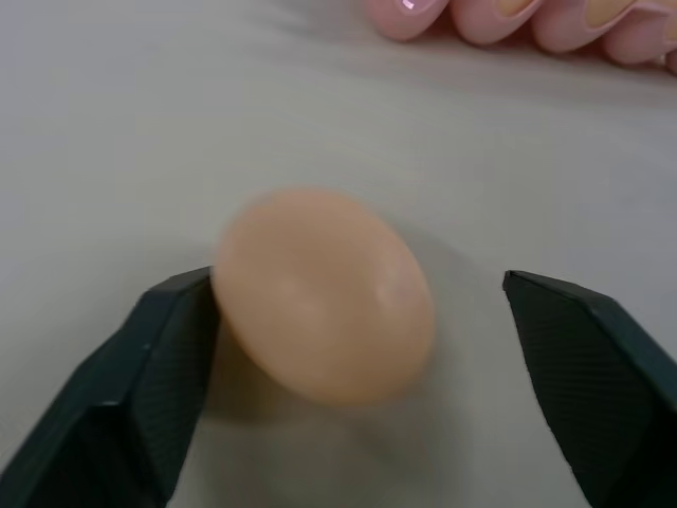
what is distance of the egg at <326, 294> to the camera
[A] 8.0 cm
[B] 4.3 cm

[A] 8.0 cm

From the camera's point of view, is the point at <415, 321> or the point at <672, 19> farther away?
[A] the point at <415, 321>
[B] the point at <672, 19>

[B] the point at <672, 19>

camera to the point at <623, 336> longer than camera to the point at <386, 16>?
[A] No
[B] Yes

[A] No

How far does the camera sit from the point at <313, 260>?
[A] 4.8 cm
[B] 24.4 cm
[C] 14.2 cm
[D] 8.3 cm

[D] 8.3 cm

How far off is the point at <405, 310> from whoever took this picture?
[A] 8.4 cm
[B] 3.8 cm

[A] 8.4 cm

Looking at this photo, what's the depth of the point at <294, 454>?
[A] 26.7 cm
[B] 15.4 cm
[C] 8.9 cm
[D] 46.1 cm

[C] 8.9 cm

